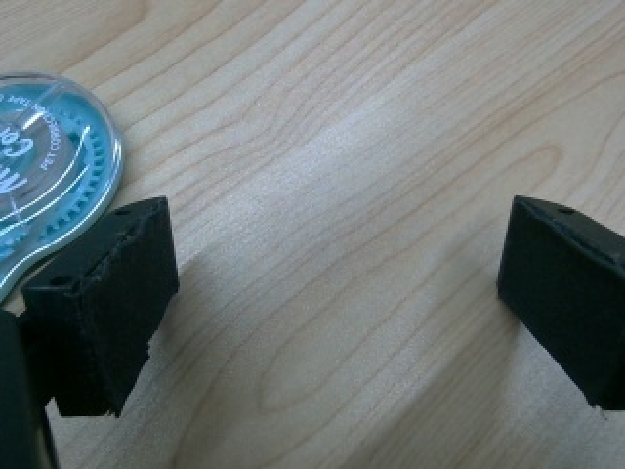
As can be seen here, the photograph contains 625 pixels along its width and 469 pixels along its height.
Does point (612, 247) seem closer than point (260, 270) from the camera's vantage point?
Yes

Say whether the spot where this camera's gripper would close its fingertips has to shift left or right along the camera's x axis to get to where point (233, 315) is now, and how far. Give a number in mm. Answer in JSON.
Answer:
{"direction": "left", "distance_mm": 28}

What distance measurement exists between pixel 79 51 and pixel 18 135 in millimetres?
47

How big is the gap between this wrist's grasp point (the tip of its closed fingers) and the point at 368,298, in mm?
18

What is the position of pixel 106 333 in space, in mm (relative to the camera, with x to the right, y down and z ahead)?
(-31, 15, 64)

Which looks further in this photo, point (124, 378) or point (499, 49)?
point (499, 49)

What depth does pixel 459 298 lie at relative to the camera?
0.100 metres

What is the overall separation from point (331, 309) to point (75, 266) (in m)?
0.055

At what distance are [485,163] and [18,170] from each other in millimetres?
116

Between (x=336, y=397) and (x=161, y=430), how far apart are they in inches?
1.46

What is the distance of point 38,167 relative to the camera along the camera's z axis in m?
0.096

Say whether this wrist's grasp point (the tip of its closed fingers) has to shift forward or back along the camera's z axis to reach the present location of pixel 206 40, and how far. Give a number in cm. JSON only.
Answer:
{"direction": "forward", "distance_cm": 2.2}

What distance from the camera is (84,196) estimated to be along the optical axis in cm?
10.2

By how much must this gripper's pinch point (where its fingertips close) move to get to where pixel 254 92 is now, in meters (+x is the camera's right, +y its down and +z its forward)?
(-0.026, -0.044, 0.013)

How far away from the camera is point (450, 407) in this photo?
0.295 ft

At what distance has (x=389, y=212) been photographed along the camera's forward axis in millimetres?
109

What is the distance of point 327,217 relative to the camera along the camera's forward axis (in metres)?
0.108

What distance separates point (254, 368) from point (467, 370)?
47 millimetres

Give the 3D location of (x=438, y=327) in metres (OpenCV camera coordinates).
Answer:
(0.029, 0.021, 0.097)

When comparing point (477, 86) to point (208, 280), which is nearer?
point (208, 280)

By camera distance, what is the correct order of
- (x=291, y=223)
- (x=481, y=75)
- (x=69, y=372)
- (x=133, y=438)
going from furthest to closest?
(x=481, y=75) → (x=291, y=223) → (x=133, y=438) → (x=69, y=372)

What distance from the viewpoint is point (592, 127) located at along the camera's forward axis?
0.399 ft

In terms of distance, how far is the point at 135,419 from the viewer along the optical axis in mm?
88

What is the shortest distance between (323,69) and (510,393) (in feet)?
0.331

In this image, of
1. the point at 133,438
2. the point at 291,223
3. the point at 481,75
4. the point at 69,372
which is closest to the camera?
the point at 69,372

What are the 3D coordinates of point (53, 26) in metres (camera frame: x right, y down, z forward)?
(-0.083, -0.067, 0.135)

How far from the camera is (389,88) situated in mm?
126
